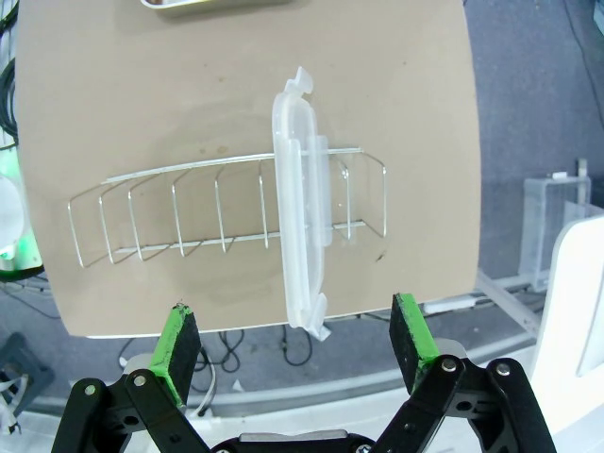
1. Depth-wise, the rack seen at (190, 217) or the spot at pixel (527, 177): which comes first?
the rack seen at (190, 217)
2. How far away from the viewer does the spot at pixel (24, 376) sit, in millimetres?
about 1251 mm
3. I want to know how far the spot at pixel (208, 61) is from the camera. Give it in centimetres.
about 33.9 cm
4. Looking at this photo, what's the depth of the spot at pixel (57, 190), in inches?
about 14.1 in
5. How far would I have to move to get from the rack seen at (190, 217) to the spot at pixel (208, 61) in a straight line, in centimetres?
about 17.9 cm
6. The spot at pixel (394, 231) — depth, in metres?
about 0.411 m
